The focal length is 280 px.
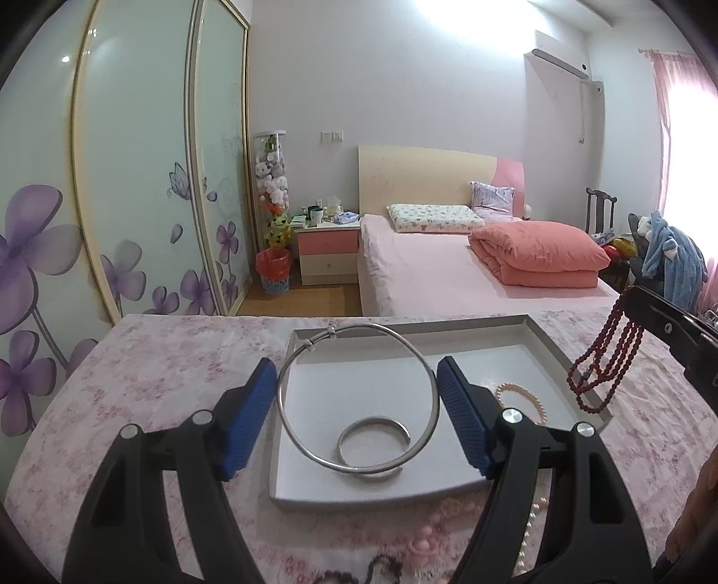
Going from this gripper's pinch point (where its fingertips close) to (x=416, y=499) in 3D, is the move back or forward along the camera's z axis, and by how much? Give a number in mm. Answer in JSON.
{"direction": "forward", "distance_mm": 23}

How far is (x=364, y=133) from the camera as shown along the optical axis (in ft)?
6.177

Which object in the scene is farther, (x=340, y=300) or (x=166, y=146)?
(x=340, y=300)

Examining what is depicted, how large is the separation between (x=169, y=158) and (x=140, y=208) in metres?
0.322

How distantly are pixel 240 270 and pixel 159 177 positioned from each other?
1.047 meters

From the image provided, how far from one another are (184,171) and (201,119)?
0.350m

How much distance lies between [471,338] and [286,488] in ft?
0.928

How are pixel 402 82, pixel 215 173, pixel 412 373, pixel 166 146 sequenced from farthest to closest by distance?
1. pixel 402 82
2. pixel 215 173
3. pixel 166 146
4. pixel 412 373

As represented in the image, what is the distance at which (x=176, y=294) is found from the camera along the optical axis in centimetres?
110.0

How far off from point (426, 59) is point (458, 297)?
1.975 m

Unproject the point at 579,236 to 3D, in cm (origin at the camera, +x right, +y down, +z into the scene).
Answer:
(116.9, -30.1, 108.7)

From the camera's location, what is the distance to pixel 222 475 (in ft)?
0.187

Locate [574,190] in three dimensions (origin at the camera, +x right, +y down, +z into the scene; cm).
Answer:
(226.6, -107.6, 207.6)

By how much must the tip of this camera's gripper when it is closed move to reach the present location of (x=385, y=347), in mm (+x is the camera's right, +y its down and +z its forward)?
(34, 32, 203)

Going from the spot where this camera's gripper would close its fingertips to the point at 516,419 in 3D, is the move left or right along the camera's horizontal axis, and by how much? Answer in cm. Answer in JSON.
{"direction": "right", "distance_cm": 4.8}

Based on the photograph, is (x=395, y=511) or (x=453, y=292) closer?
(x=395, y=511)

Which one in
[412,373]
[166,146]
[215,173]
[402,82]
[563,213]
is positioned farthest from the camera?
[563,213]

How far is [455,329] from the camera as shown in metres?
0.340

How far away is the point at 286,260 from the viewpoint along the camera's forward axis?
1.906 m

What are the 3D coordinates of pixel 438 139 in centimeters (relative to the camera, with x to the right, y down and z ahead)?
(64.7, -124.0, 191.0)

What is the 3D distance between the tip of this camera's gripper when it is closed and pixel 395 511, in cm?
14.1

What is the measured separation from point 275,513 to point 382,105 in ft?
7.585

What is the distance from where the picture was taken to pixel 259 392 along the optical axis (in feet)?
0.311

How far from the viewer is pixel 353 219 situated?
1.981m

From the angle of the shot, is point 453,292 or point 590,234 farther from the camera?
point 590,234

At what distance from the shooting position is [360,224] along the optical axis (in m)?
1.958

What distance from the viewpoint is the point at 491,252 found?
1.316 meters
